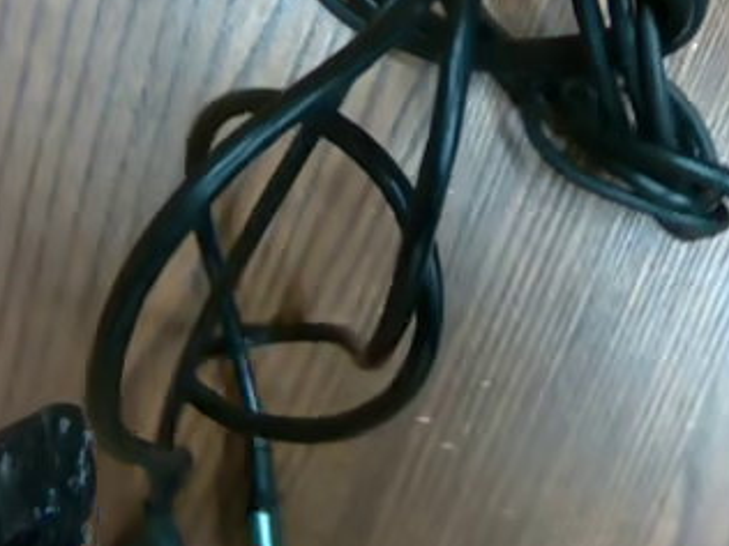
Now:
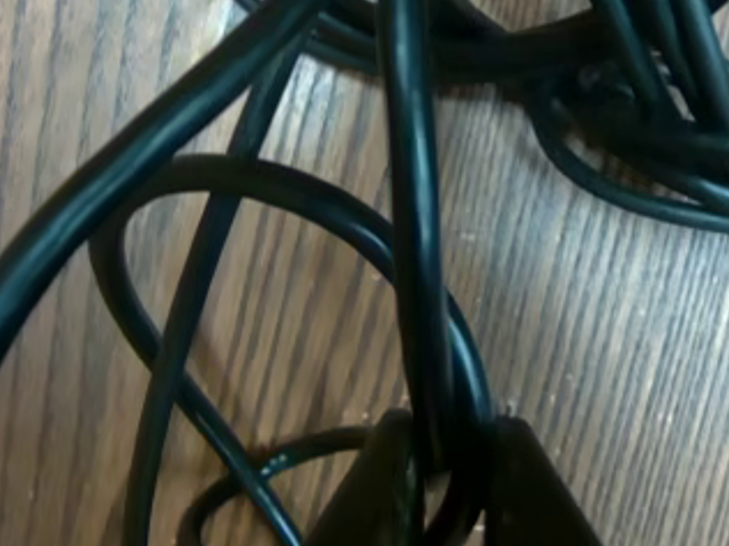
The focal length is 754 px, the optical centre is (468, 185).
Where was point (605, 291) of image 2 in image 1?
[551, 247]
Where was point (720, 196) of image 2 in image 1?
[649, 188]
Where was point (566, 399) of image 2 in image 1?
[507, 328]
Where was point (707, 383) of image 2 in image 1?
[618, 331]
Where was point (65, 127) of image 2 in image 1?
[139, 51]
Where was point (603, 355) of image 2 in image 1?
[542, 298]
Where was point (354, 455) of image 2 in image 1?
[335, 348]
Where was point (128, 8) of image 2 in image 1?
out of view
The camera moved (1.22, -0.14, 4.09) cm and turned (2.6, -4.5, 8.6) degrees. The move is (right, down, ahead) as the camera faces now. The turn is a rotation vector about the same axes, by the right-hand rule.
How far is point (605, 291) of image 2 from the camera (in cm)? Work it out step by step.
In image 1: (551, 247)
Lens distortion: small
Without the rotation = (551, 247) rotated by (-2.6, 4.5, -8.6) degrees = (623, 265)
Parallax in y = 265 − 291 = -26 px
Pixels from centre = 265 − 185 = 80 px
Depth = (focal length × move down − pixels from centre × move ahead) / parallax = (754 × (-0.14) − 80 × 4.09) / (-26) = (-105.56 − 327.2) / (-26) = -432.76 / (-26) = 16.6 cm
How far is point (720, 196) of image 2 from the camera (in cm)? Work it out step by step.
In image 1: (649, 188)
Lens distortion: small
Without the rotation = (649, 188) rotated by (-2.6, 4.5, -8.6) degrees = (714, 190)
Parallax in x = 714 − 720 = -6 px, too small to triangulate
Depth ≈ 11.6 cm
